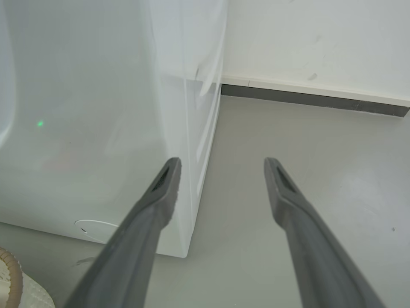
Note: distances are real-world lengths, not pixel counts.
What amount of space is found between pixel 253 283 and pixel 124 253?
37.9cm

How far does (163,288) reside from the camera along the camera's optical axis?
14.40 inches

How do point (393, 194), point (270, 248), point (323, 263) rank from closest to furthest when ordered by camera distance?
point (323, 263) < point (270, 248) < point (393, 194)

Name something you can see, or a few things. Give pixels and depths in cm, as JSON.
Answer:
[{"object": "washing machine", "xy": [75, 107], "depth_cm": 15.3}]

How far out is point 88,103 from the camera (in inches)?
5.80

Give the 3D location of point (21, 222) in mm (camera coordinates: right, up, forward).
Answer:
(-335, -126, 394)

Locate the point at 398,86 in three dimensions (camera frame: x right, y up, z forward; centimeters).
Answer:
(64.1, 22.5, 63.7)

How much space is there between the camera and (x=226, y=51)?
2.214ft

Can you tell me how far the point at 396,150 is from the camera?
1.971 feet

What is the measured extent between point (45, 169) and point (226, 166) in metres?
0.402

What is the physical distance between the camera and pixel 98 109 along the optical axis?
0.491 ft

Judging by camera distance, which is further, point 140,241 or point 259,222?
point 259,222

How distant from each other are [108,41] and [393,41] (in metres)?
0.790

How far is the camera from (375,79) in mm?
639

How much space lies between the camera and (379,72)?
62.1 cm

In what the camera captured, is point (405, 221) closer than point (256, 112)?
Yes

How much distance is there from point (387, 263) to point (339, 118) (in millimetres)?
483

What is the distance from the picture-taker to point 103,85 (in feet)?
0.441
